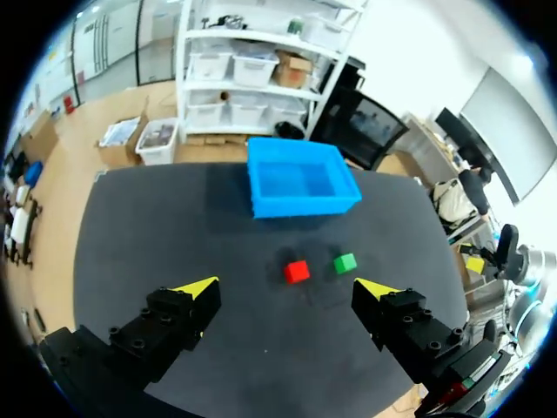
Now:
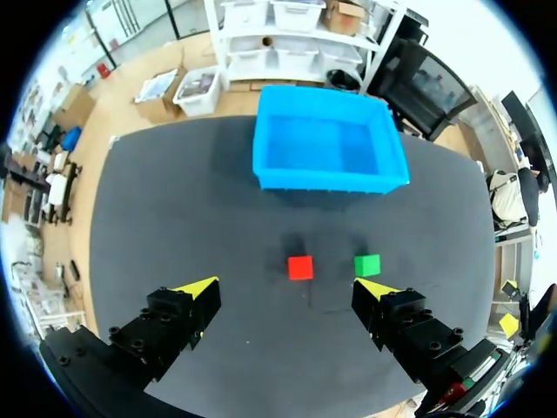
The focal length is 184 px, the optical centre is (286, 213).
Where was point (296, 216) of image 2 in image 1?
[282, 235]
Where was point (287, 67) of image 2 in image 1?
[239, 121]
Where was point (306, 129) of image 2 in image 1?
[278, 170]
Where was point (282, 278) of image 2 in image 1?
[281, 284]
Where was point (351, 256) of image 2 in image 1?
[331, 260]
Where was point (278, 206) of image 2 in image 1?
[268, 229]
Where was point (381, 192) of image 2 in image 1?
[342, 212]
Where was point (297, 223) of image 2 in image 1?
[284, 240]
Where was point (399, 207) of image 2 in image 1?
[357, 221]
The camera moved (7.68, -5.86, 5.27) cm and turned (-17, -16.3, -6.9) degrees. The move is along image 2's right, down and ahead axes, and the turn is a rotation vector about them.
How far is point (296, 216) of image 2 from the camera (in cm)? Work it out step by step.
Match in image 1: (282, 235)
Lens distortion: small
Without the rotation = (282, 235) rotated by (17, 16.3, 6.9) degrees = (337, 182)
Disparity in x = 337 - 296 = 41 px
Pixels from centre = 337 - 286 = 51 px
Depth = (focal length * move right - pixels from centre * move ahead) / disparity = (184 * 7.68 - 51 * 5.27) / 41 = (1413.12 - 268.77) / 41 = 1144.35 / 41 = 27.9 cm
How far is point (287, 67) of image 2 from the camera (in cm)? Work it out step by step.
Match in image 1: (239, 121)
Lens distortion: too large to triangulate
Estimated depth ~ 102.8 cm
